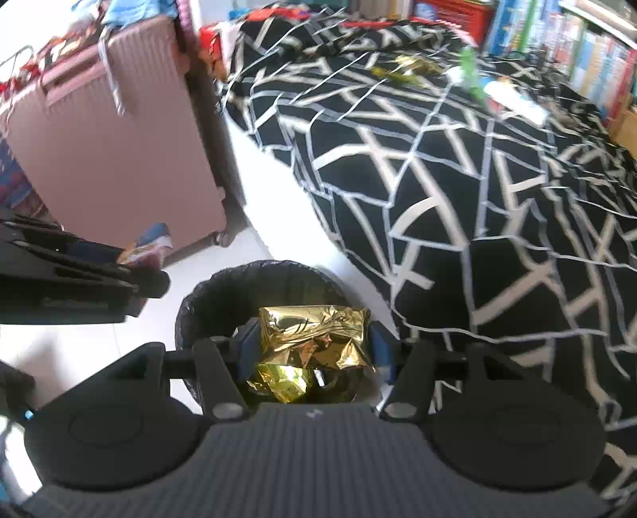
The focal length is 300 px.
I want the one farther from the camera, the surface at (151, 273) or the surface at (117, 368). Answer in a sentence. The surface at (151, 273) lies farther out.
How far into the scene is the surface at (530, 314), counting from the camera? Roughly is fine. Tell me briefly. Estimated at 0.16 m.
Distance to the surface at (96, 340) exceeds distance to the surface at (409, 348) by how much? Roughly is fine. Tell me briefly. Roughly 0.69 m.
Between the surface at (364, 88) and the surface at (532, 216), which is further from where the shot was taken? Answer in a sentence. I'd go with the surface at (364, 88).
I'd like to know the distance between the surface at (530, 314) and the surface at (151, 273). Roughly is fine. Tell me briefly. ~0.25 m
